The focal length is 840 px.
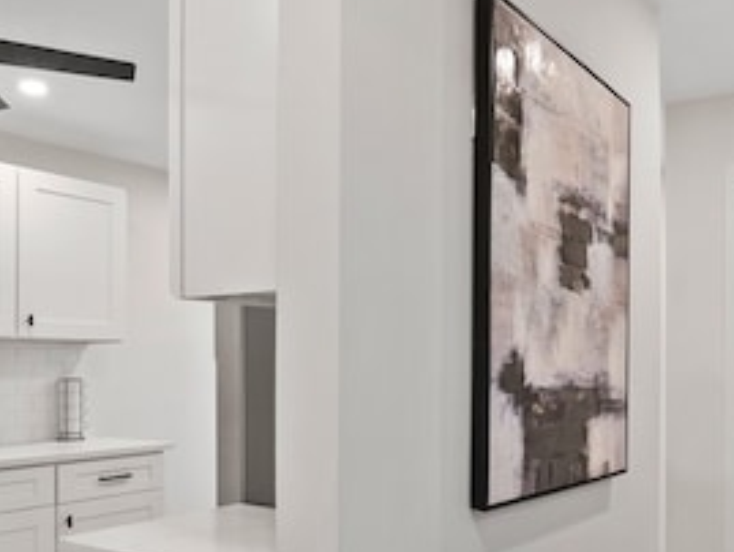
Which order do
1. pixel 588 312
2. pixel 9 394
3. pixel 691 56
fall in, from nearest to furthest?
pixel 588 312 < pixel 691 56 < pixel 9 394

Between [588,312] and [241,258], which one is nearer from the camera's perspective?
[241,258]

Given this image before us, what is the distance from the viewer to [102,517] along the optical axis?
379cm

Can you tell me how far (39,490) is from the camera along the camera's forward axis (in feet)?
11.7

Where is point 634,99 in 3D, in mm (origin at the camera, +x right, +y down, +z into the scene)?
(812, -523, 2517)

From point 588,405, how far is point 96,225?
298cm

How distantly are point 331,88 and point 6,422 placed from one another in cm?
341

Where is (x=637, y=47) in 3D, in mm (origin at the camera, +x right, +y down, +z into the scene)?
(825, -682, 2547)

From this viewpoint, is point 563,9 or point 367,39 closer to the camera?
point 367,39

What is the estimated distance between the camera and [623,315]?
2.29m

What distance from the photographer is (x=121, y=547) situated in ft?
5.43

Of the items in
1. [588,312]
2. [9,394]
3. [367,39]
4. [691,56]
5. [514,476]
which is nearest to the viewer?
[367,39]

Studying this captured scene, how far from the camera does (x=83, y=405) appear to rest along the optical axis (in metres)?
4.46

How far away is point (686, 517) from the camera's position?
3.33m

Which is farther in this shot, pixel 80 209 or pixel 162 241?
pixel 162 241

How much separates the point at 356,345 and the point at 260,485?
2.87 ft

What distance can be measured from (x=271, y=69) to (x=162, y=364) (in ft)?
12.5

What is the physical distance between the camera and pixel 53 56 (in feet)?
8.35

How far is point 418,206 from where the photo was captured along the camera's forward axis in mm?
1574

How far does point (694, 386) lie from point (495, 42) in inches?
86.5

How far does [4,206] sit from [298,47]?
2883 millimetres

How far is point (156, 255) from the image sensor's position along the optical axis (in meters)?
5.16

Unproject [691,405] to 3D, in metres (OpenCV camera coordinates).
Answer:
(1.38, 0.55, 3.38)
